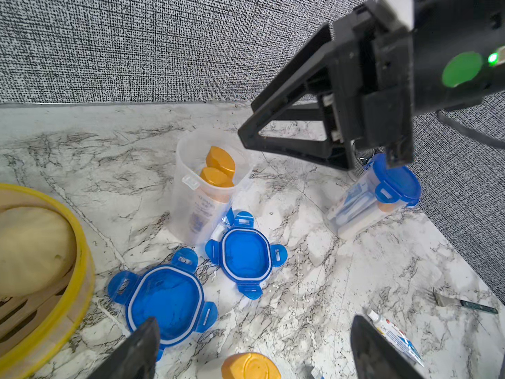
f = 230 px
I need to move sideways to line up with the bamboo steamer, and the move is 20 centimeters to the left.
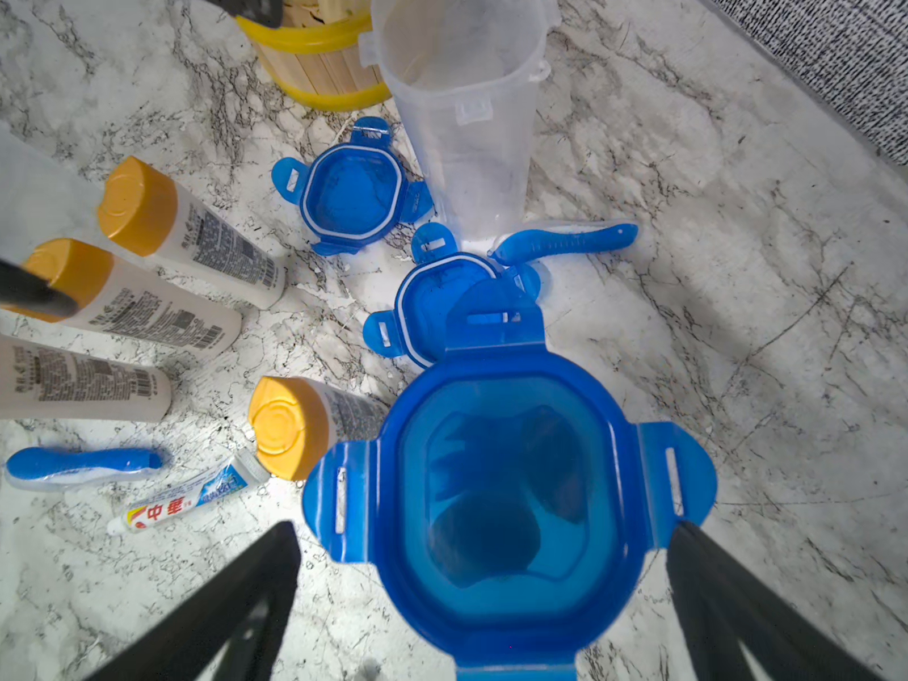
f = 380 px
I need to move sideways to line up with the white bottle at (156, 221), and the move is 17 centimeters to the left.
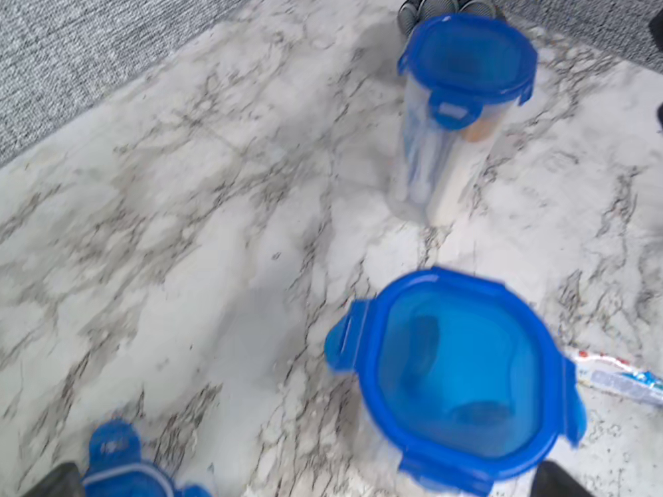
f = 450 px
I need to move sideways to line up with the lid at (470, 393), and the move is 7 centimeters to the right.
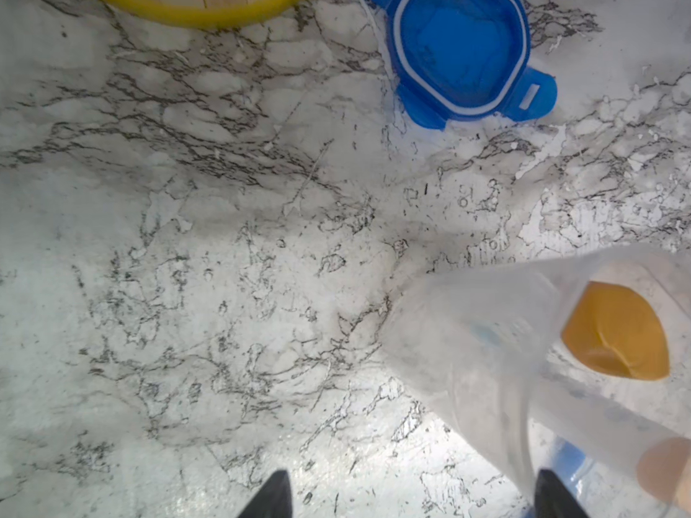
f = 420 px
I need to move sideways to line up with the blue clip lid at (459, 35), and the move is 3 centimeters to the right.
